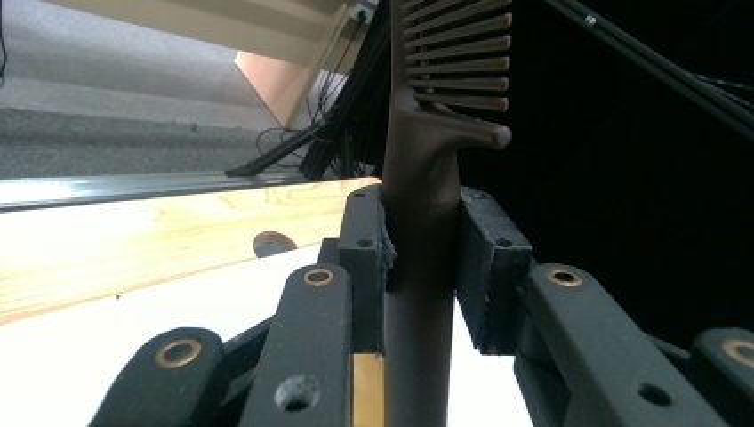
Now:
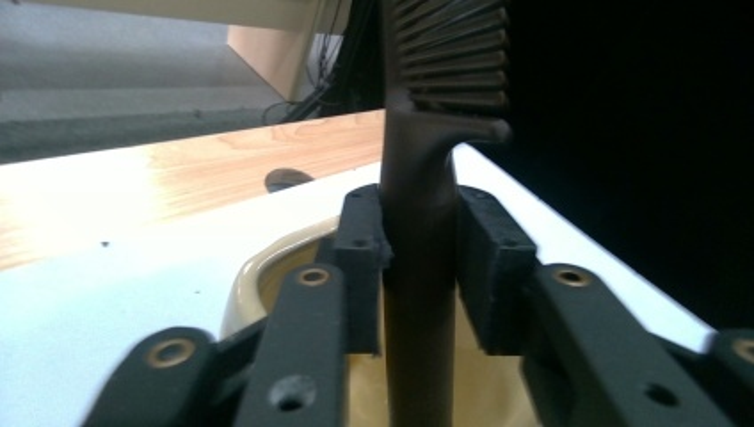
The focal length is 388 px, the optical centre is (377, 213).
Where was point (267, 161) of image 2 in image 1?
[258, 222]
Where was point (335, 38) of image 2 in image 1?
[339, 77]
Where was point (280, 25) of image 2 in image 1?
[287, 58]
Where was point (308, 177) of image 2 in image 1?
[292, 242]
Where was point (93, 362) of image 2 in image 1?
[98, 402]
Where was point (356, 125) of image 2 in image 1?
[340, 192]
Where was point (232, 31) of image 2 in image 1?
[240, 52]
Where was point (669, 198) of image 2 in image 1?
[617, 282]
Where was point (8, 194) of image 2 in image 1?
[39, 239]
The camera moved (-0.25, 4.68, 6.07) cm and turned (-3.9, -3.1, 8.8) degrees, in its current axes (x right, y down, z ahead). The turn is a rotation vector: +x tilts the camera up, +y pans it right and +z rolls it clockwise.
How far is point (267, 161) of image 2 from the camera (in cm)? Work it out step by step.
Match in image 1: (258, 222)
Lens distortion: small
With the camera's turn undone = (258, 222) rotated by (3.9, 3.1, -8.8) degrees = (281, 212)
Disparity in y = 212 − 161 = 51 px
Pixels from centre = 212 − 213 = -1 px
Depth = (focal length × move down − pixels from centre × move ahead) ÷ disparity = (388 × 4.68 − (-1) × 6.07) ÷ 51 = (1815.84 − (-6.07)) ÷ 51 = 1821.91 ÷ 51 = 35.7 cm
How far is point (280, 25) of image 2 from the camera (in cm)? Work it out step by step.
Match in image 1: (287, 58)
Lens distortion: small
With the camera's turn undone = (287, 58) rotated by (3.9, 3.1, -8.8) degrees = (282, 43)
Disparity in y = 43 − 25 = 18 px
Pixels from centre = 43 − 213 = -170 px
Depth = (focal length × move down − pixels from centre × move ahead) ÷ disparity = (388 × 4.68 − (-170) × 6.07) ÷ 18 = (1815.84 − (-1031.9)) ÷ 18 = 2847.74 ÷ 18 = 158.2 cm
